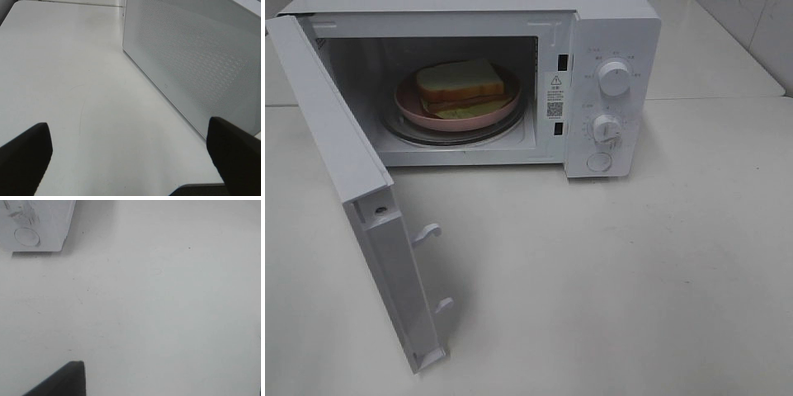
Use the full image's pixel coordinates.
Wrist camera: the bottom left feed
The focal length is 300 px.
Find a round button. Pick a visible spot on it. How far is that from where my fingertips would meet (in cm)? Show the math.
Where the fingertips would meet: at (174, 381), depth ≈ 12.0 cm
Round button: at (24, 235), depth ≈ 47.2 cm
Ahead = object depth − fingertip depth = 47.2 − 12.0 = 35.2 cm
Right of the fingertips ≈ -23.2 cm
Down from the fingertips ≈ -13.7 cm
Straight-line distance = √(ahead² + right² + down²) = √(35.2² + (-23.2)² + (-13.7)²) = 44.3 cm
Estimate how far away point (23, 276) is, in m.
0.484
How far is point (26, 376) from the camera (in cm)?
37.7
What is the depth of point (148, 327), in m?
0.432
